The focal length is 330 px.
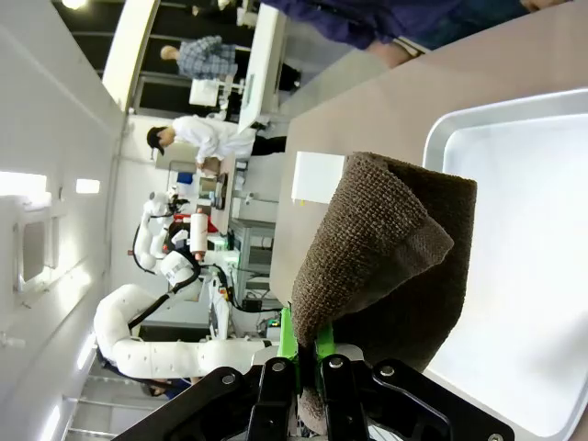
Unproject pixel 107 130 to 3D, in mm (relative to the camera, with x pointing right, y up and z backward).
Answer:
(-2782, 1435, -4323)

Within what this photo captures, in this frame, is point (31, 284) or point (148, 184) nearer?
point (31, 284)

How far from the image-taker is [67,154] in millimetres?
2961

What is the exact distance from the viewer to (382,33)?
52.5cm

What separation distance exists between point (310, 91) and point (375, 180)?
3664mm

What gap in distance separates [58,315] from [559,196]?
3.969 meters

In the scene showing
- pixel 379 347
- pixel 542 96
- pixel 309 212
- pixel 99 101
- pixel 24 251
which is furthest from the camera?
pixel 99 101

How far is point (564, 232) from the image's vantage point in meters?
0.251

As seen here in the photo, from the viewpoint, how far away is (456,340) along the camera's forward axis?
1.224 ft

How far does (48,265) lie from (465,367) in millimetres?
3497

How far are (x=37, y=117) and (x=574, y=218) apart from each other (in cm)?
317.6

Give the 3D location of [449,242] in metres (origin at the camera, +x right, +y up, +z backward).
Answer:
(0.057, -0.006, -0.115)

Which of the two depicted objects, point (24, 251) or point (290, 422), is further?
point (24, 251)

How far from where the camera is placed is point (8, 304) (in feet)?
6.031

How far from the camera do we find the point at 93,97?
3.450 meters

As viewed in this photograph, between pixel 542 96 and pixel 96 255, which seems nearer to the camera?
pixel 542 96

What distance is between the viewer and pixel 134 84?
5139 millimetres

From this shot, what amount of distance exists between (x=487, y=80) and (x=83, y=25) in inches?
251.10

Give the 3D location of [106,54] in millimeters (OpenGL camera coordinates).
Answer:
(-3185, 2910, -4535)

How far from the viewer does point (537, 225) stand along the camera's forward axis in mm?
284

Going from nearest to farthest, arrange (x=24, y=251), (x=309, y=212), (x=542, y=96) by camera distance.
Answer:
(x=542, y=96)
(x=309, y=212)
(x=24, y=251)

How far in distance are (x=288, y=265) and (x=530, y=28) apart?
33.63 inches

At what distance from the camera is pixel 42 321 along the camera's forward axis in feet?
8.129
